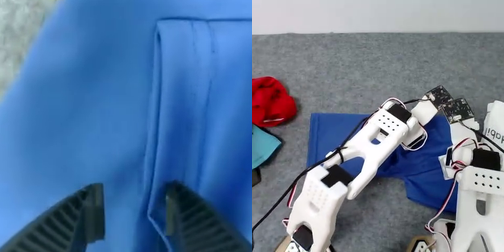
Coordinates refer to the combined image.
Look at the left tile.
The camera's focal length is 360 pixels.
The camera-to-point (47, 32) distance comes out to 137 mm.
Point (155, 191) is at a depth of 130 mm.
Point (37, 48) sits 138 mm from the camera.
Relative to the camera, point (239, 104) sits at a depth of 127 mm.
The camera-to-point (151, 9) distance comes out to 126 mm.
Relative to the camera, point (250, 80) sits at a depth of 126 mm.
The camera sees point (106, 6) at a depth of 130 mm.
